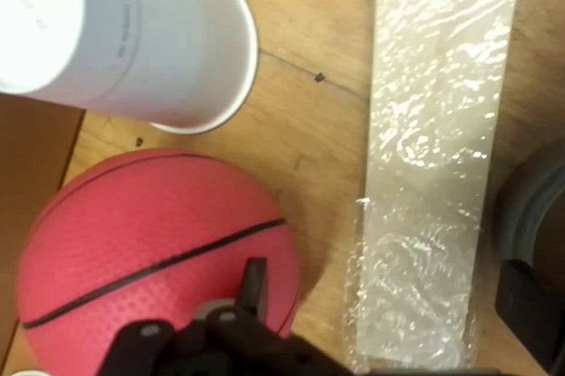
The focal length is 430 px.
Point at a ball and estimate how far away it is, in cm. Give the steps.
Location: (149, 231)
Edges: (17, 301), (284, 220)
Apparent span = √((284 − 17)² + (301 − 220)²) = 279 px
Actual span ≈ 10.3 cm
Distance = focal length × actual span ÷ apparent span = 430 × 10.3 ÷ 279 = 15.9 cm
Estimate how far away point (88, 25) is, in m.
0.132
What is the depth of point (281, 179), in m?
0.236
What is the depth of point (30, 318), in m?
0.150
